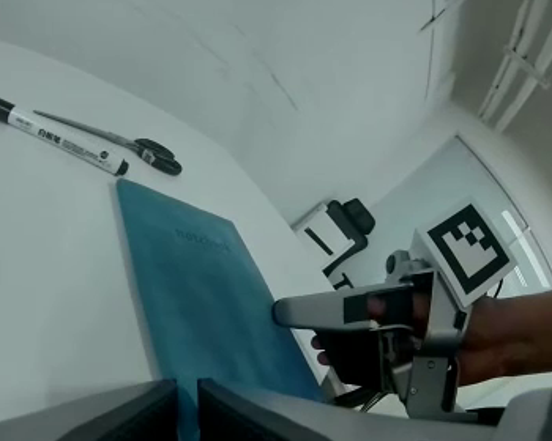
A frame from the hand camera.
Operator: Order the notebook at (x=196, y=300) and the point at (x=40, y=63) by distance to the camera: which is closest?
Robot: the notebook at (x=196, y=300)
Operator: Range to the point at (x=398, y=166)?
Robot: approx. 2498mm
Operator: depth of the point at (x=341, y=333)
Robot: approx. 176mm
